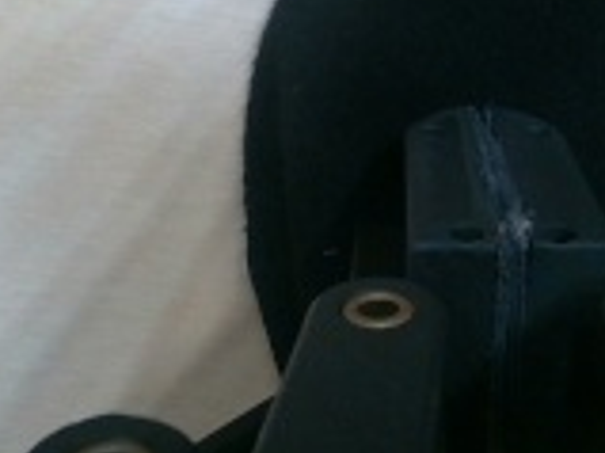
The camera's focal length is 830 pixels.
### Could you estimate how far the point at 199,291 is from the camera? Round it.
0.11 m

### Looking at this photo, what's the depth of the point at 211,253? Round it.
0.11 m

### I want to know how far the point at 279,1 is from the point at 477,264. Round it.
0.06 m

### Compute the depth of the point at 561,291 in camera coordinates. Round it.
0.07 m

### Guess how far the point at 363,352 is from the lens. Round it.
0.07 m

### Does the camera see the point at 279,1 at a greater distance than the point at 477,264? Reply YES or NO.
YES

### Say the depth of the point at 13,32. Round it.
0.12 m

